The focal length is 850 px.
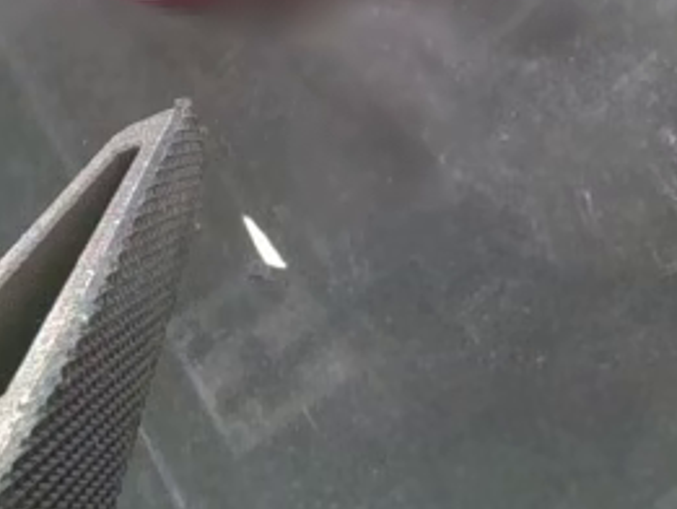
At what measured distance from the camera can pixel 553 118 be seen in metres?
0.264

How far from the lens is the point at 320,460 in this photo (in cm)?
26.2

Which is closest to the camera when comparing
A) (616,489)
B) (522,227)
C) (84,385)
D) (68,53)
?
(84,385)

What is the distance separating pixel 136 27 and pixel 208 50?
1.21 inches

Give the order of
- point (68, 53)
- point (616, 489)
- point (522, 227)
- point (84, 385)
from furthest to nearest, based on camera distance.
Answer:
point (68, 53), point (522, 227), point (616, 489), point (84, 385)

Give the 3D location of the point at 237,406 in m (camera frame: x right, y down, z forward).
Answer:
(-0.030, 0.046, 0.272)

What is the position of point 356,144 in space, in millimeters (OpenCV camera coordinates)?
(7, -37, 280)

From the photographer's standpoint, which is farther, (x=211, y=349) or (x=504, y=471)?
(x=211, y=349)

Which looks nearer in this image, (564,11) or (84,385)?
(84,385)

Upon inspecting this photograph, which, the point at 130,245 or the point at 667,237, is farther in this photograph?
the point at 667,237

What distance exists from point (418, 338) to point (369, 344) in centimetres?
1.5

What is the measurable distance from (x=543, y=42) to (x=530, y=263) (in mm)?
75

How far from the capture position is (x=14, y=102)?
0.316 m

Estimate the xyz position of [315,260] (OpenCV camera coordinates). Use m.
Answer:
(-0.007, 0.002, 0.275)

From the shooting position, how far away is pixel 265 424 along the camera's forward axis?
268 mm

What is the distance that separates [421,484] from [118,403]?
0.527 feet

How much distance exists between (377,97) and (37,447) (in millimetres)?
209

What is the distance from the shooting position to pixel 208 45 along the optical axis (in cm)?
30.2

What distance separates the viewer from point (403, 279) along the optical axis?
267mm

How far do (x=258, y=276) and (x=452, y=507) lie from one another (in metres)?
0.093

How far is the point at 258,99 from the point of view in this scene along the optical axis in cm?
29.2

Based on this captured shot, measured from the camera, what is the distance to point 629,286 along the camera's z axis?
9.76 inches

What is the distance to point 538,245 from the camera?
0.845ft
